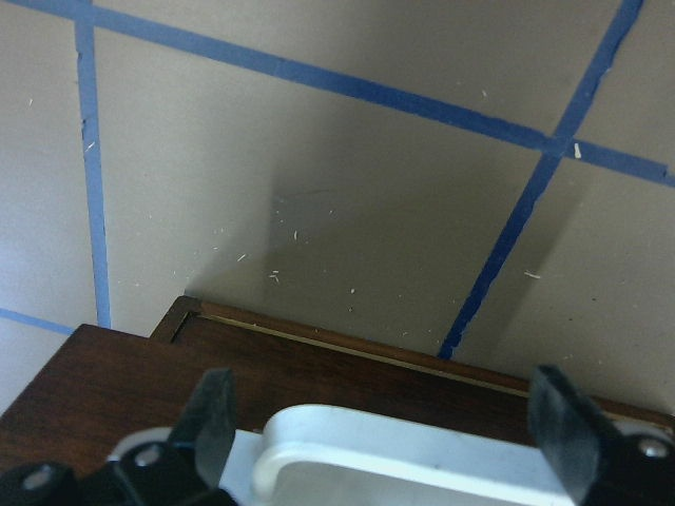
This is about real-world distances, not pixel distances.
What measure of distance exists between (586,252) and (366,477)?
17.8 cm

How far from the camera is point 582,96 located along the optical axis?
0.227 metres

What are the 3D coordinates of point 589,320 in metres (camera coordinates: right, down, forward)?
(0.147, 0.042, 0.298)

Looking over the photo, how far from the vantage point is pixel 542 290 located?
0.954 ft

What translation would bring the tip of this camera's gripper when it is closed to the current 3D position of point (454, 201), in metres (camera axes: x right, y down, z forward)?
(0.047, -0.066, 0.107)

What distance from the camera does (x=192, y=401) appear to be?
0.402 feet

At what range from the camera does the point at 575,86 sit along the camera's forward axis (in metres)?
0.225

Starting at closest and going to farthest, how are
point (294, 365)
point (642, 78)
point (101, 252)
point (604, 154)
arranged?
point (642, 78) → point (604, 154) → point (294, 365) → point (101, 252)

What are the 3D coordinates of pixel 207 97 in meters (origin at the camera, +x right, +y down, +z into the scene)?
(-0.071, -0.079, 0.253)

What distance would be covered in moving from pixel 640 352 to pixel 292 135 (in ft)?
0.819

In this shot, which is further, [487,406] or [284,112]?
[487,406]

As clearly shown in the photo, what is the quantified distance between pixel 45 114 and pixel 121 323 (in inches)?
6.14

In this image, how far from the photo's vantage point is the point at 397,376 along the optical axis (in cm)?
31.2

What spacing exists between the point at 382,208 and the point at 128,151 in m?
0.147

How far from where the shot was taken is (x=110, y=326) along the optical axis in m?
0.365

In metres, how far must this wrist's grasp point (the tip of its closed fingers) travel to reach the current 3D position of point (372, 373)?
0.155

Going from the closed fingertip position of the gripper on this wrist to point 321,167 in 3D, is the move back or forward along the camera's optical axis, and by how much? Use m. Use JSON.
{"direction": "forward", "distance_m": 0.107}

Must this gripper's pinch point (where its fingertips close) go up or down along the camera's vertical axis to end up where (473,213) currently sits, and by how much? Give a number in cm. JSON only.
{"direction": "up", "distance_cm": 6.0}

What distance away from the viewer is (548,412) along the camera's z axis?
0.422 ft

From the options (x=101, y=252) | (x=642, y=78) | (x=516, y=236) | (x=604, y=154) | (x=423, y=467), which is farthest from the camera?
(x=101, y=252)

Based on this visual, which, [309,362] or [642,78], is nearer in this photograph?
[642,78]

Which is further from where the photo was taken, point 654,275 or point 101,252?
point 101,252

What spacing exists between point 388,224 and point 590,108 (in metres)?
0.115

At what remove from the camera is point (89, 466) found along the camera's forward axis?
217mm

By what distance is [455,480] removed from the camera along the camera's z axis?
0.482 feet

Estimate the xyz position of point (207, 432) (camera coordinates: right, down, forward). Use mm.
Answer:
(-33, 43, 117)

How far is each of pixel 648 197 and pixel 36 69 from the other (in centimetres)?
32.3
